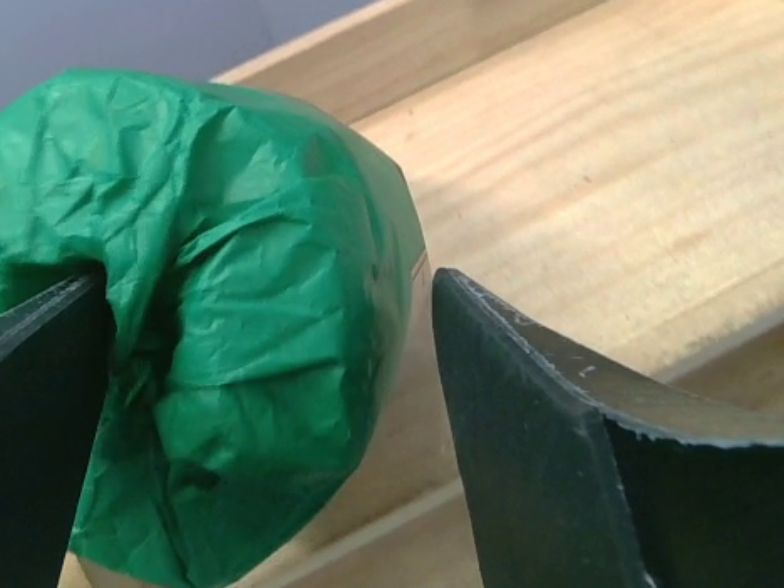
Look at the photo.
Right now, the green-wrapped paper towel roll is 2.7 centimetres from the gripper tips.
